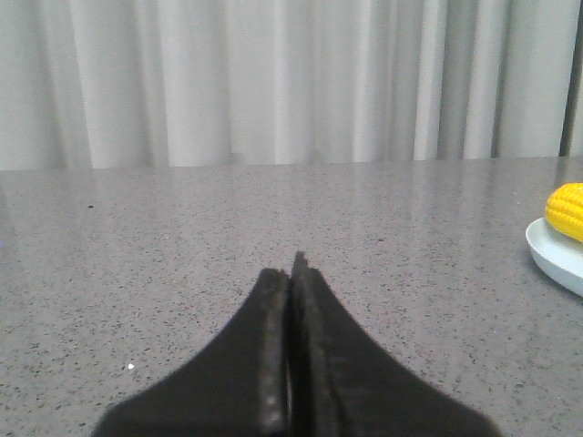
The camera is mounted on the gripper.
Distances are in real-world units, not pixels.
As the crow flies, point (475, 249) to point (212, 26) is 51.5 centimeters.
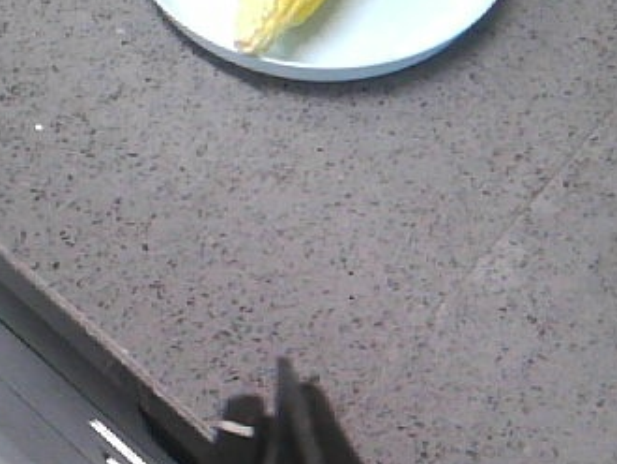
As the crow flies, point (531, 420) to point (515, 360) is 2.3 centimeters.
